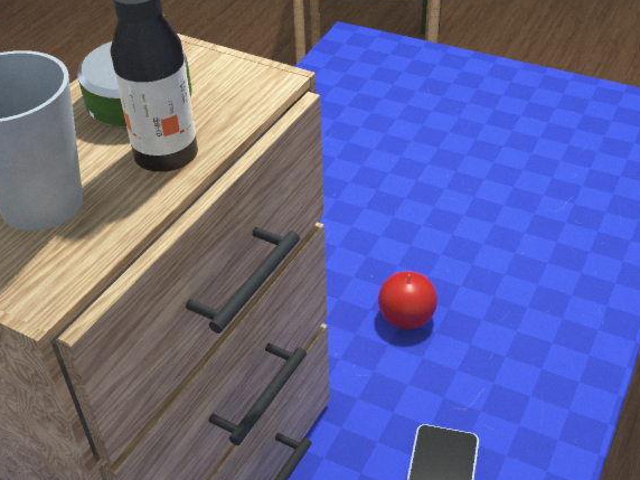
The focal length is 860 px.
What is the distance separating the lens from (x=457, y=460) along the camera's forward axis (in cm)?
92.8

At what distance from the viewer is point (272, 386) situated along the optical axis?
0.743 meters

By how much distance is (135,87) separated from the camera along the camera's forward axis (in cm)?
57.8

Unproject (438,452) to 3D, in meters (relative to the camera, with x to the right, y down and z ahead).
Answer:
(0.129, 0.232, 0.936)

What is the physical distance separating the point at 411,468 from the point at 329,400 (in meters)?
0.126

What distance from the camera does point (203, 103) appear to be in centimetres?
68.8

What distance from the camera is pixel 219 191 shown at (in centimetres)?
62.3

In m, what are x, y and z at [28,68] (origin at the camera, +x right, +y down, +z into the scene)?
(-0.192, -0.113, 0.570)

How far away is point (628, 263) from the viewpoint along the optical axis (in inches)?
45.44

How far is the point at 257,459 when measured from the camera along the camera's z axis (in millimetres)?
852

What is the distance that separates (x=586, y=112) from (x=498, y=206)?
11.27 inches

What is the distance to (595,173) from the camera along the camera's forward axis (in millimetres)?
1294

